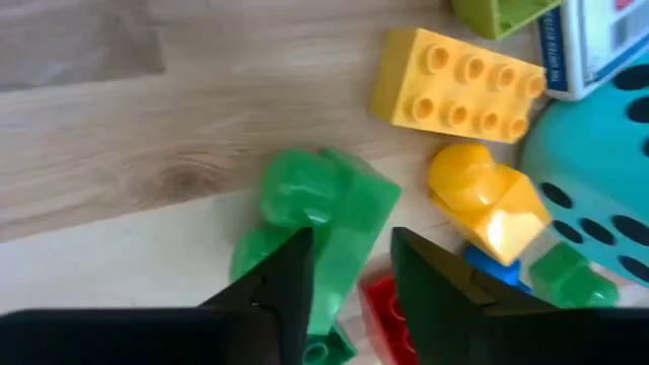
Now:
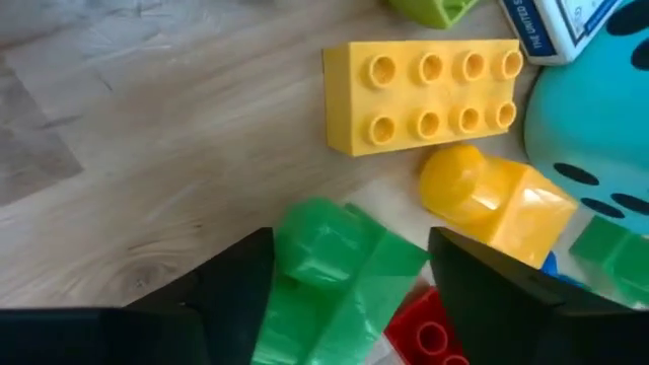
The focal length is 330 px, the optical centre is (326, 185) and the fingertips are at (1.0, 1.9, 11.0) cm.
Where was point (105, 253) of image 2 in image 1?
[159, 151]
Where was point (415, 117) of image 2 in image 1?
[450, 106]
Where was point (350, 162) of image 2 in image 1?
[384, 130]
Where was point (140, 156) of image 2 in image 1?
[215, 75]
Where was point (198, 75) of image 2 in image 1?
[285, 20]
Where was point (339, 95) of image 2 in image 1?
[392, 71]
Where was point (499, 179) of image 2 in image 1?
[496, 181]
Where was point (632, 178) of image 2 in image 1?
[598, 207]
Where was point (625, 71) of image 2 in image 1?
[618, 120]
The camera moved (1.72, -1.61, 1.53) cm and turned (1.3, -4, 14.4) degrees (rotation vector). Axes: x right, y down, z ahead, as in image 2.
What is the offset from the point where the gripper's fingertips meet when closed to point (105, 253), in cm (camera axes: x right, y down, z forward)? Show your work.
Same point in image 1: (159, 151)
Lens distortion: small
With the camera's turn undone = (159, 151) rotated by (-1.3, 4, -14.4) degrees = (185, 198)
Disparity in x = 185 - 105 = 80 px
Pixels from centre = 185 - 326 = -141 px
Depth = (focal length * move right - pixels from centre * move ahead) / disparity = (330 * 1.72 - (-141) * 1.53) / 80 = (567.6 - (-215.73)) / 80 = 783.33 / 80 = 9.8 cm
Right of the camera = (x - centre x) * depth / focal length = (105 - 326) * 9.8 / 330 = -6.6 cm
Down from the camera = (y - centre y) * depth / focal length = (253 - 185) * 9.8 / 330 = 2.0 cm
Offset = (right, down, depth) - fingertips = (-6.6, 2.0, 9.8) - (1.0, 1.9, 11.0) = (-7.6, 0.1, -1.2) cm
Would closing now pinch that exact spot? no
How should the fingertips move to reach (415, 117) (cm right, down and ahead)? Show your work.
Same point in image 1: (450, 106)
Lens distortion: small
With the camera's turn undone = (450, 106) rotated by (-1.3, 4, -14.4) degrees = (452, 80)
Disparity in x = 452 - 415 = 37 px
Pixels from centre = 452 - 326 = 126 px
Depth = (focal length * move right - pixels from centre * move ahead) / disparity = (330 * 1.72 - 126 * 1.53) / 37 = (567.6 - 192.78) / 37 = 374.82 / 37 = 10.1 cm
Right of the camera = (x - centre x) * depth / focal length = (415 - 326) * 10.1 / 330 = 2.7 cm
Down from the camera = (y - centre y) * depth / focal length = (117 - 185) * 10.1 / 330 = -2.1 cm
Offset = (right, down, depth) - fingertips = (2.7, -2.1, 10.1) - (1.0, 1.9, 11.0) = (1.7, -4.0, -0.9) cm
Would closing now pinch that exact spot? no
